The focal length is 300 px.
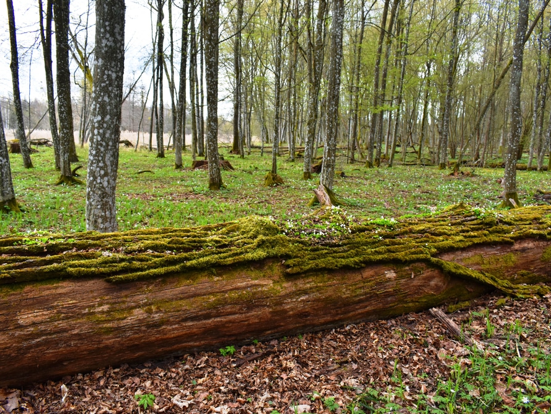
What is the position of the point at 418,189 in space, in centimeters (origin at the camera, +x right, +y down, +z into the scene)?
(674, -82, 1388)

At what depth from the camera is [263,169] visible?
19.4 metres

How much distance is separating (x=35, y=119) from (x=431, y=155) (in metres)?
81.6

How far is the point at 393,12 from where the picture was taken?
750 inches

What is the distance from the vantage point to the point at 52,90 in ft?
49.1

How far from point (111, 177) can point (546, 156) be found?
156ft

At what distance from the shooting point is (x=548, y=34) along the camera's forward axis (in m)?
22.3

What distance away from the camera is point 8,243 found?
358 cm

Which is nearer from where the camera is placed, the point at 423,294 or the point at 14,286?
the point at 14,286

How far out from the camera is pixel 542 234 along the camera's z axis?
195 inches

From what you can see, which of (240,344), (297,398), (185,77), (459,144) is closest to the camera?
(297,398)

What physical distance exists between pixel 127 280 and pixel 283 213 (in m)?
6.17

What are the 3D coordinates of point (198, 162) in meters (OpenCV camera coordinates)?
(-5.01, -2.88, 19.45)

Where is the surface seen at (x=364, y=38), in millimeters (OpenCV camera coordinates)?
(8104, -15250, 26825)

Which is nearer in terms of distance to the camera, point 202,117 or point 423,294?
point 423,294

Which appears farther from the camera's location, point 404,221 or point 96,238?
point 404,221

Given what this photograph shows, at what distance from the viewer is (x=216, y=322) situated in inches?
137

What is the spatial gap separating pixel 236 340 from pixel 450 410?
2265 mm

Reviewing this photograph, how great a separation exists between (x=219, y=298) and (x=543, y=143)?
27.7m

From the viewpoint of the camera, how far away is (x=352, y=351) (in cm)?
357

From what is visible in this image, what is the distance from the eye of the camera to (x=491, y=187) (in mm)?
14163

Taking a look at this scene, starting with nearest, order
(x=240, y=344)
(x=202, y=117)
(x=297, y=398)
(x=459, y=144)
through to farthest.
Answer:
1. (x=297, y=398)
2. (x=240, y=344)
3. (x=202, y=117)
4. (x=459, y=144)

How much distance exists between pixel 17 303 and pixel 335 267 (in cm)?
348
